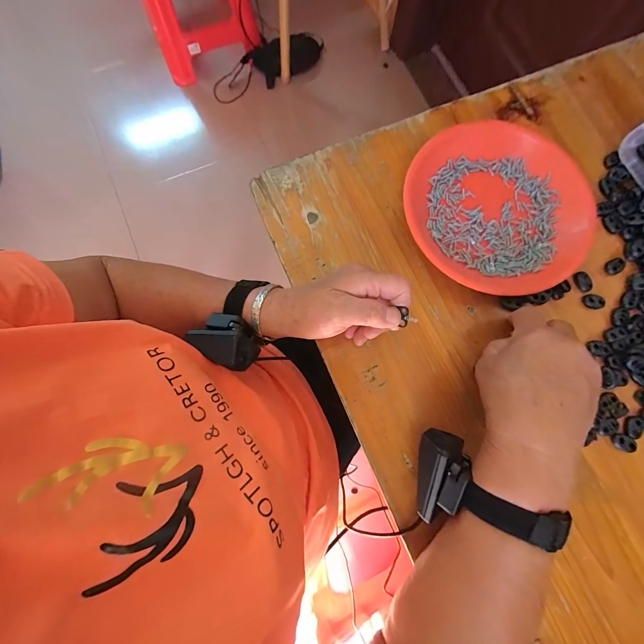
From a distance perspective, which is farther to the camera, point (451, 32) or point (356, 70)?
point (356, 70)

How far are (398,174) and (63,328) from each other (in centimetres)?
34.7

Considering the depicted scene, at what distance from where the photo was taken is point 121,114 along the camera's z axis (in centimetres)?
202.7

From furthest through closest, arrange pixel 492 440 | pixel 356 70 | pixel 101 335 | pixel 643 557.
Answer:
pixel 356 70 > pixel 643 557 > pixel 492 440 > pixel 101 335

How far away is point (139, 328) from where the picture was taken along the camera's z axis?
233 millimetres

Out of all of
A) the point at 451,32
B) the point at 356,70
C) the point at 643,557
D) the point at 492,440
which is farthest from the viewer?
the point at 356,70

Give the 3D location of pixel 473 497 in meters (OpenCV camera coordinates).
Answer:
(0.114, 0.133, 0.230)

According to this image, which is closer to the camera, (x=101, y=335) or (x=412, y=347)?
(x=101, y=335)

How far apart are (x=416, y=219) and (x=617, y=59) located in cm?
35.4

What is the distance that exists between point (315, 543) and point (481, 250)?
0.368 m

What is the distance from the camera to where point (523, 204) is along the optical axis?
13.46 inches

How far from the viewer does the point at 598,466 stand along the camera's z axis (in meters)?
0.290

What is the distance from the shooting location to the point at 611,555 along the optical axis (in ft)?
0.909

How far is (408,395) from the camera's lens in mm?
303

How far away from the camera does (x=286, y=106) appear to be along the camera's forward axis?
148.4cm

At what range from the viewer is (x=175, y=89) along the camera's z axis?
140.3cm

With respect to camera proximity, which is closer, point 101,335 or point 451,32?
point 101,335

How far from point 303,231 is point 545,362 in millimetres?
253

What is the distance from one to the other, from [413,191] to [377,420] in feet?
0.792

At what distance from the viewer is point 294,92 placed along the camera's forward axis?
1428 mm

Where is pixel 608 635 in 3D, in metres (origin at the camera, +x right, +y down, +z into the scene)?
(0.252, 0.276, 0.269)

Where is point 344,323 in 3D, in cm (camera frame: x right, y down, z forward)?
(1.8, 0.1, 24.4)

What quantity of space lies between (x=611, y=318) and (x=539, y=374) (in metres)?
0.174
